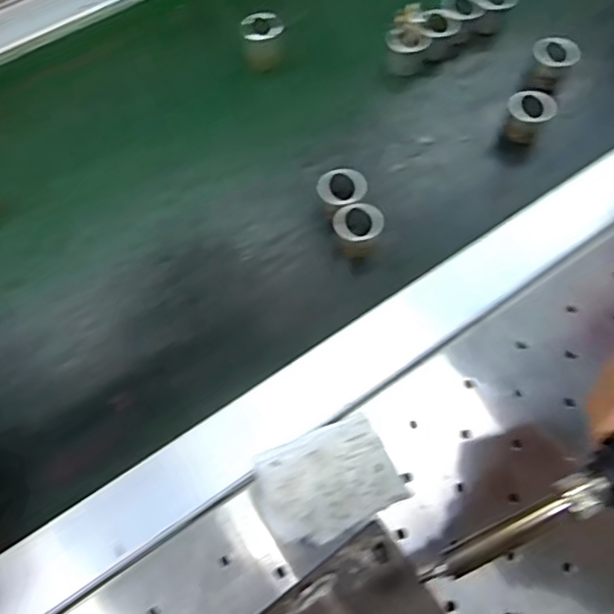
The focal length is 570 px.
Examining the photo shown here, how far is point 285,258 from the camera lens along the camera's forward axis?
1.121 ft

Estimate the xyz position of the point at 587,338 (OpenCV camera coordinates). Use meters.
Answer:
(0.161, 0.018, 0.328)

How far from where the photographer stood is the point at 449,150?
376 millimetres

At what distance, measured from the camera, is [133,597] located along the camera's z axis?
0.893ft

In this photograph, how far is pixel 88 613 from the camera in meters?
0.270

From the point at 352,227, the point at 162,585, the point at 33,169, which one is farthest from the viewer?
the point at 33,169

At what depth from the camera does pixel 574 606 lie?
0.904ft

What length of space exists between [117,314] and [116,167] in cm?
11.1

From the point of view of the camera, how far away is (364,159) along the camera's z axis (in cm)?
37.0

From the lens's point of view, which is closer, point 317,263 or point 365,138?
point 317,263

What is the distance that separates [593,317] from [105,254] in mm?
291

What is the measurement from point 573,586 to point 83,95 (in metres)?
0.417

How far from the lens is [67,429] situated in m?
0.296

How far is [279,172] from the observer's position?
372mm

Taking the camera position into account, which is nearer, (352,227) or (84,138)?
(352,227)

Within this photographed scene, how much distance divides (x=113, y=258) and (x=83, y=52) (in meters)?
0.165

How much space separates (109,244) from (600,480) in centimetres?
29.0

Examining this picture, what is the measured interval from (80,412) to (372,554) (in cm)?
16.6

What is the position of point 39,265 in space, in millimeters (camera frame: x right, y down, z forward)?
(-161, -25, 344)

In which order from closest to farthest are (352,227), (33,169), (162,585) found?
(162,585) → (352,227) → (33,169)

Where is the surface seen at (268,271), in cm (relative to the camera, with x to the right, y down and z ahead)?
(-2.3, -2.1, 33.9)

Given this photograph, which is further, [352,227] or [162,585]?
[352,227]

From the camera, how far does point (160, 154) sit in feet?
1.257
